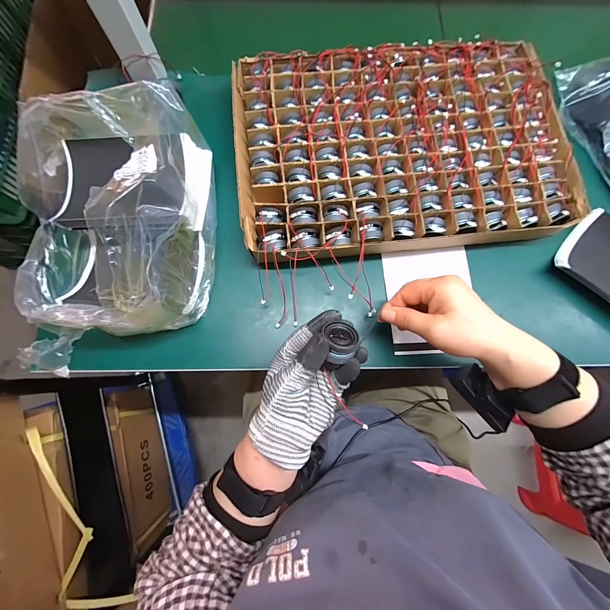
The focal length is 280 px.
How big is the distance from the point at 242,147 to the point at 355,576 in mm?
449

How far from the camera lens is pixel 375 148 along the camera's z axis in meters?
0.361

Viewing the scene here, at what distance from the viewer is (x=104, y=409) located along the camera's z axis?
2.166 ft

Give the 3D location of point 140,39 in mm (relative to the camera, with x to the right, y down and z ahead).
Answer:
(-208, -335, 354)

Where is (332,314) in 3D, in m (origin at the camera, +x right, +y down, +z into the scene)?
(0.027, 0.009, 0.272)

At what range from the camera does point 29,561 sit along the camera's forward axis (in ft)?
1.438

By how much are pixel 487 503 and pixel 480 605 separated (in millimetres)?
90

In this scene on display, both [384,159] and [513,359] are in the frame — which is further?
[384,159]

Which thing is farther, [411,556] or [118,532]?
[118,532]

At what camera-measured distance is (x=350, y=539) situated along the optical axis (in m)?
0.227

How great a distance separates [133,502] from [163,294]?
0.684 meters

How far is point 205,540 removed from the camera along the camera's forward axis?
9.97 inches

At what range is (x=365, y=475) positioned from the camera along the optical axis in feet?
1.022

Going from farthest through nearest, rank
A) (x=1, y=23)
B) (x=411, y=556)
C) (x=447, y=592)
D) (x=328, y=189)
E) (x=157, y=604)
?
(x=1, y=23), (x=328, y=189), (x=157, y=604), (x=411, y=556), (x=447, y=592)

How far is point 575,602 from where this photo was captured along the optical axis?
0.176m

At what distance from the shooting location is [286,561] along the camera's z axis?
221mm

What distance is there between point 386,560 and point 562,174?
0.472 meters

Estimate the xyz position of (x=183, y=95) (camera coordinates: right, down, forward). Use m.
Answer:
(-0.177, -0.305, 0.408)

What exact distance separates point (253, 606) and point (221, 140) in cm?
51.8

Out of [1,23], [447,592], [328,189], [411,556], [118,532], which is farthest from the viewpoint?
[1,23]

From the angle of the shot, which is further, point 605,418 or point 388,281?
point 388,281

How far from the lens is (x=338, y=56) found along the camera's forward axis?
390 millimetres

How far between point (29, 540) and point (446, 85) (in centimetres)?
92.7
